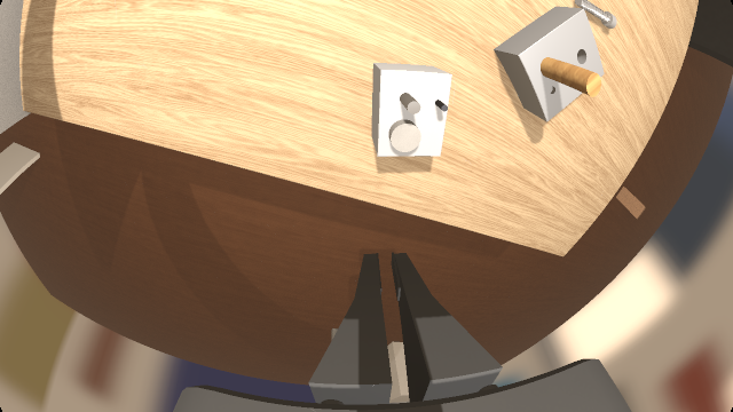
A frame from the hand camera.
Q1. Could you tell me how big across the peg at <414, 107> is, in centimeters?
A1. 0.9 centimetres.

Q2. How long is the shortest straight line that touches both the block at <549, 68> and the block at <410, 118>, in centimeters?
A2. 6.2 centimetres.

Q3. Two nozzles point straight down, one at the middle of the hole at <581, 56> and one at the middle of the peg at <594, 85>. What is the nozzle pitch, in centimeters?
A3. 4.7 centimetres.

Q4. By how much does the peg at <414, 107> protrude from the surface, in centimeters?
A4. 2.3 centimetres.

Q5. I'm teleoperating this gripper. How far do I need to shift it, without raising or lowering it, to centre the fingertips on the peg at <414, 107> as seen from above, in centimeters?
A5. 5.8 centimetres.

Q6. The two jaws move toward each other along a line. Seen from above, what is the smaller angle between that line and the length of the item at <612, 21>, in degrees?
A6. 2°.

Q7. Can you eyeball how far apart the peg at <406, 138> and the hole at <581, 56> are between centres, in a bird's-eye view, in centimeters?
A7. 18.7 centimetres.

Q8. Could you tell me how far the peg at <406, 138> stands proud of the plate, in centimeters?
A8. 0.9 centimetres.

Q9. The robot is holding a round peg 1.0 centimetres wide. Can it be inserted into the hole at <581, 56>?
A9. Yes.

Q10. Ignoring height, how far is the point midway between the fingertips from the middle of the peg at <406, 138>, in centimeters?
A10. 3.7 centimetres.

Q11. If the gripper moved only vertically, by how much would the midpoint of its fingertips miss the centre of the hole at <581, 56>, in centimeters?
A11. 22.3 centimetres.

